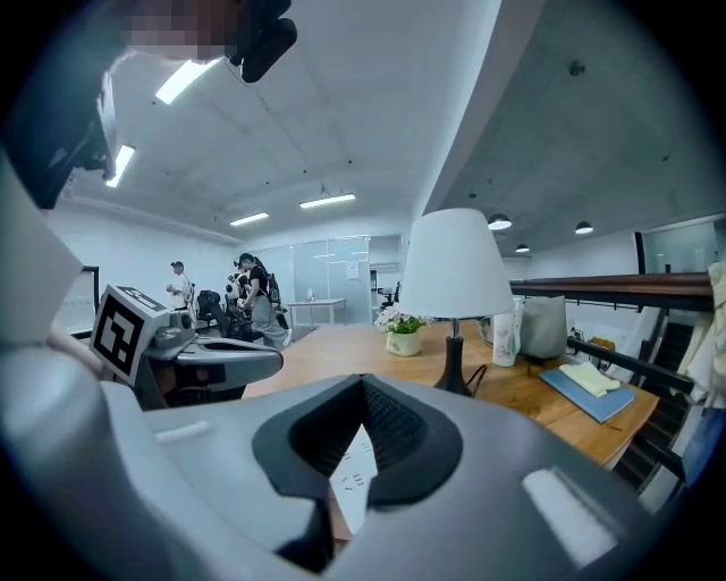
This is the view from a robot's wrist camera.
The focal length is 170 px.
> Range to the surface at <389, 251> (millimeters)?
Looks like 4544 mm.
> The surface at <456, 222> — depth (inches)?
It's roughly 9.0 in from the lens.
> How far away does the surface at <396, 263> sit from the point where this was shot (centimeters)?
456.9 cm.
